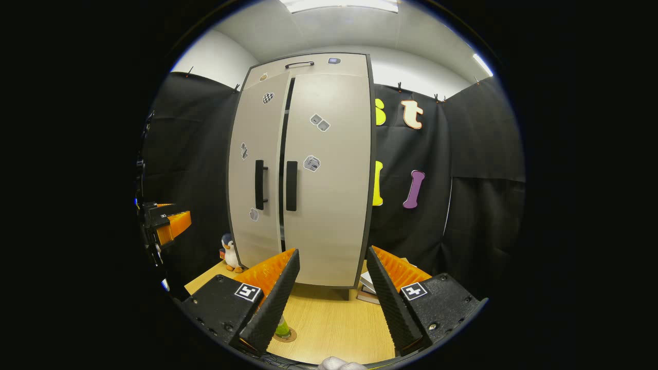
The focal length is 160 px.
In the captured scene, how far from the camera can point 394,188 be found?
37.03 inches

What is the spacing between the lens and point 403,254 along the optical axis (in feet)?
3.377

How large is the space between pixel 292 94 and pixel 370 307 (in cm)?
94.3

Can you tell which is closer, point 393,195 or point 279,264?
point 279,264

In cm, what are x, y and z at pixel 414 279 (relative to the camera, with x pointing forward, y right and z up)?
(8.1, 6.0, -6.6)

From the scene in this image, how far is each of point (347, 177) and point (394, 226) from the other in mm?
751

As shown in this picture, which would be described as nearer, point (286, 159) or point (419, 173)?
point (286, 159)

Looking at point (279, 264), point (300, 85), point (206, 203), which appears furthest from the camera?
point (206, 203)

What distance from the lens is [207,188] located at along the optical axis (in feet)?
2.877

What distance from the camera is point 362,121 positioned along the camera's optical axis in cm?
39.6

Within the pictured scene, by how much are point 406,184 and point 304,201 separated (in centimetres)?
77.9

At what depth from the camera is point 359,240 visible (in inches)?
18.16

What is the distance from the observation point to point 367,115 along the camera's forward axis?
39.4 cm

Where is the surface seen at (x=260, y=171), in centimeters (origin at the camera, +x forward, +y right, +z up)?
(40.7, -19.5, 8.4)

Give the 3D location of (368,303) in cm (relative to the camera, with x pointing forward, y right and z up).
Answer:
(49.1, 16.8, -52.2)

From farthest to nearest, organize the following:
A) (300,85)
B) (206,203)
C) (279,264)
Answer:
(206,203) → (300,85) → (279,264)

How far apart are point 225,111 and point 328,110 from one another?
3.467 ft

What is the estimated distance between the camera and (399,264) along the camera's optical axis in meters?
0.107

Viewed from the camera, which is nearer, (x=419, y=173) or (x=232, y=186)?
(x=232, y=186)

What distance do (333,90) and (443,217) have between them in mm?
1191

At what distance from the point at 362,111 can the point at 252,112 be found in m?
0.370

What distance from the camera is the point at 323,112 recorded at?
0.375 m

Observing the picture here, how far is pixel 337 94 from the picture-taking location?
1.207ft
